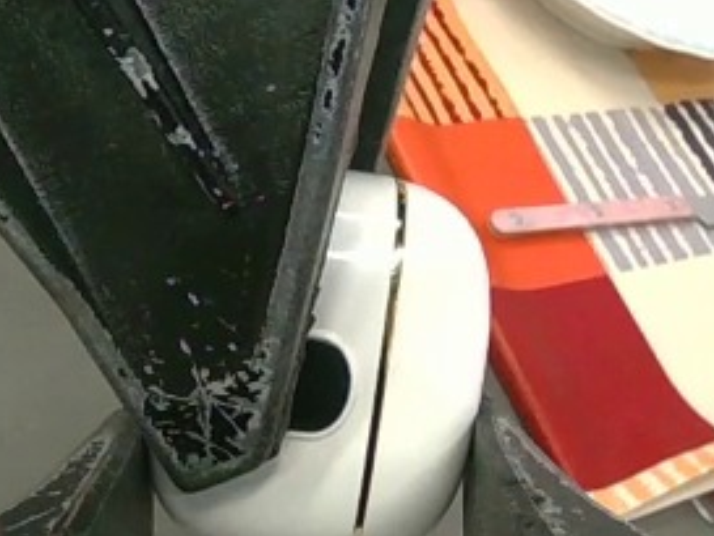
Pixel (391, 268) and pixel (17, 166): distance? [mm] 46 millimeters
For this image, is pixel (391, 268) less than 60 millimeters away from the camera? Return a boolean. False
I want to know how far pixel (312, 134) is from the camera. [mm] 109 millimeters
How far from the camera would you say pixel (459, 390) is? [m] 0.13 meters
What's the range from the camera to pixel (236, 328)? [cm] 12 centimeters
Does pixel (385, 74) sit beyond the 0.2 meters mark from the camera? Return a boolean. False
